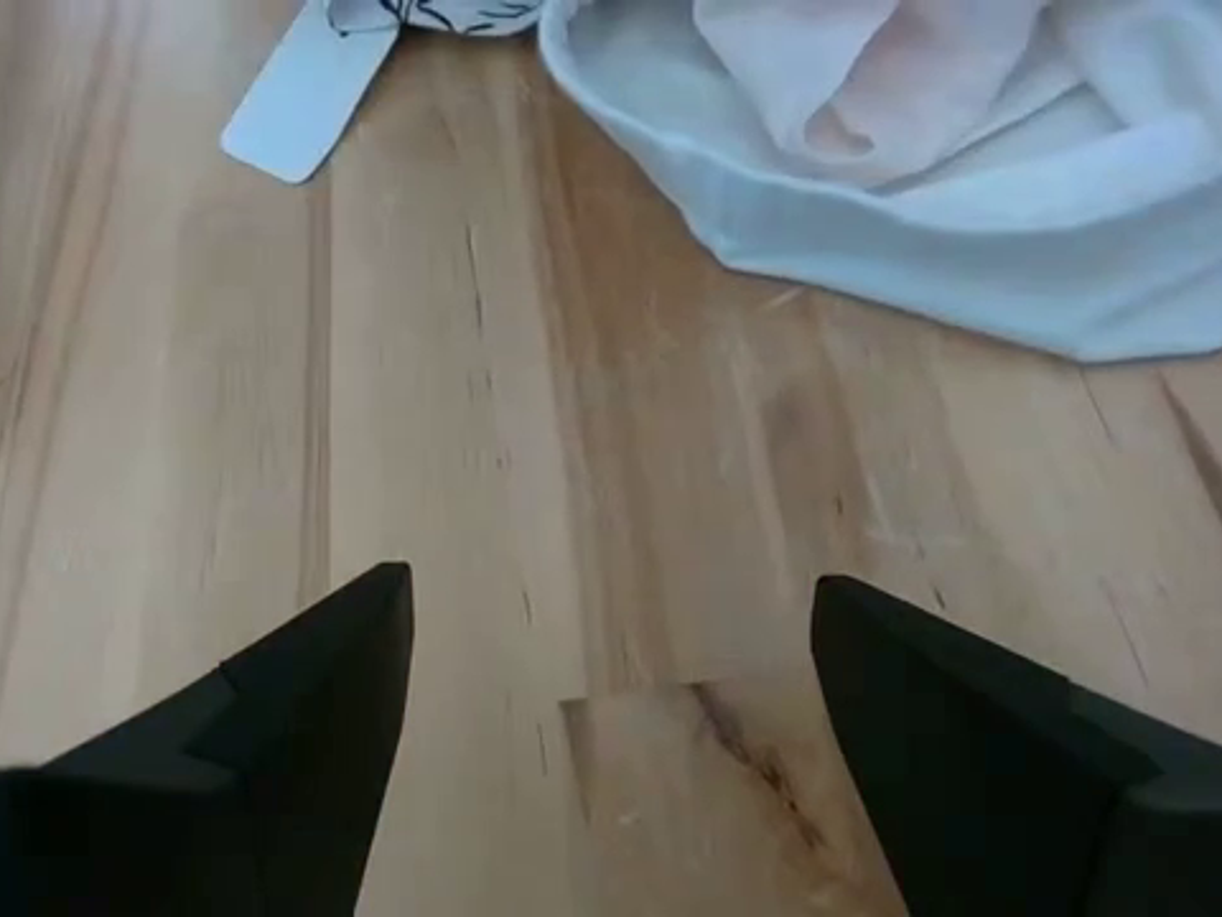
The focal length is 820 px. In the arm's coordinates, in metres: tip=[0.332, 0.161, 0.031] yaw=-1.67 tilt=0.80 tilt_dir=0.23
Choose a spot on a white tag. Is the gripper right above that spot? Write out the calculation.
White tag: at (301, 100)
Spot straight below the gripper: (665, 648)
Gap right in the picture ≈ -0.087 m
Gap up in the picture ≈ 0.146 m
Picture right, in the arm's axes = (cos(yaw), sin(yaw)) = (cos(-1.67), sin(-1.67)) = (-0.099, -0.995)
Picture up, in the arm's axes = (-sin(yaw), cos(yaw)) = (0.995, -0.099)
Move = gap right * picture right + gap up * picture up = -0.087 * (-0.099, -0.995) + 0.146 * (0.995, -0.099) = (0.154, 0.072) m
New position = tip + move = (0.332, 0.161) + (0.154, 0.072) = (0.486, 0.233) m
Length of the move = sqrt(0.154^2 + 0.072^2) = 0.170 m
Lined up (within 0.02 m)? 0.170 >= 0.02, so no
